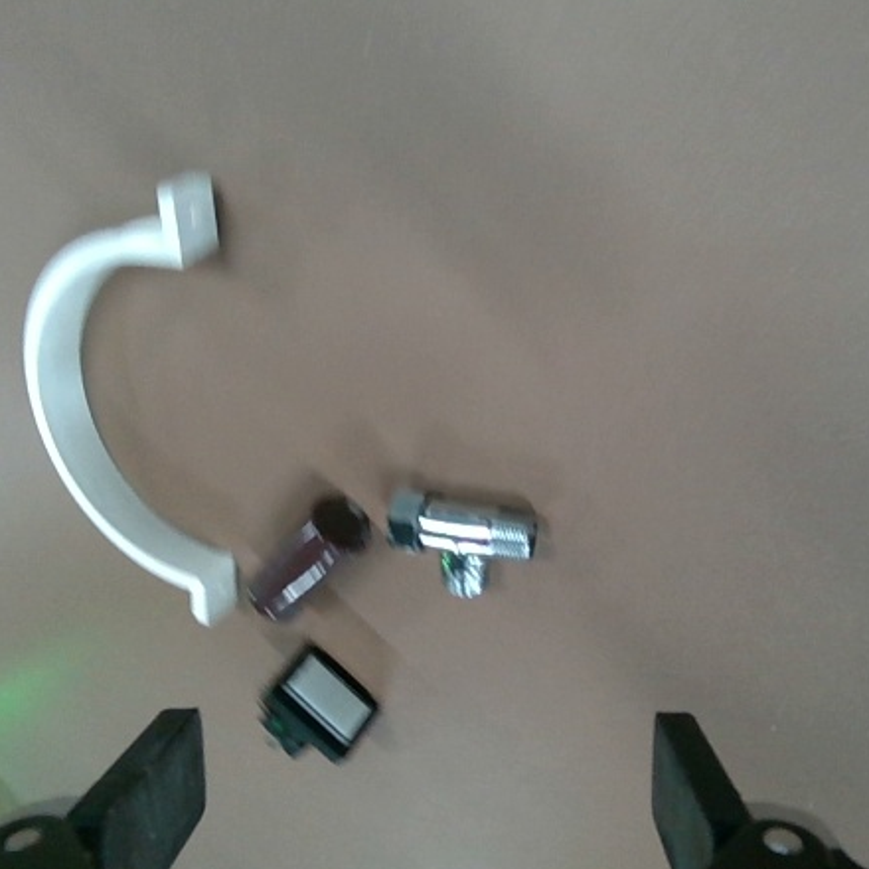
Given the chrome fitting located at [465, 532] and the small display module located at [322, 704], the closer one to the gripper is the chrome fitting.
According to the wrist camera, the white curved bracket located at [85, 437] sits relative to the claw's center line at 0.057 m up.
Measured left/right from the fingertips, the white curved bracket located at [85, 437] sits 0.176 m to the left.
Aiming the tool tip at the small vial located at [305, 561] without moving forward requires 0.061 m to the left and 0.008 m up.
The forward distance from the fingertips along the tool axis to the small vial located at [305, 561] is 0.157 m.
